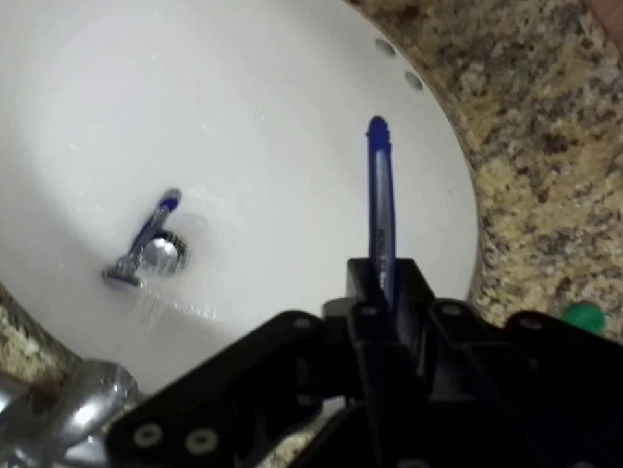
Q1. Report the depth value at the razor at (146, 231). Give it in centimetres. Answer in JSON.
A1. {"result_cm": 36.6}

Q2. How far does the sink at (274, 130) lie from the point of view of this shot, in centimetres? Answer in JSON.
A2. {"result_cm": 33.6}

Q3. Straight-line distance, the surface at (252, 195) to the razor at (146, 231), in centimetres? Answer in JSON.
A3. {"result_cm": 8.8}

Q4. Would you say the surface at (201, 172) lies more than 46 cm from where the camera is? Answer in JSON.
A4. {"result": false}

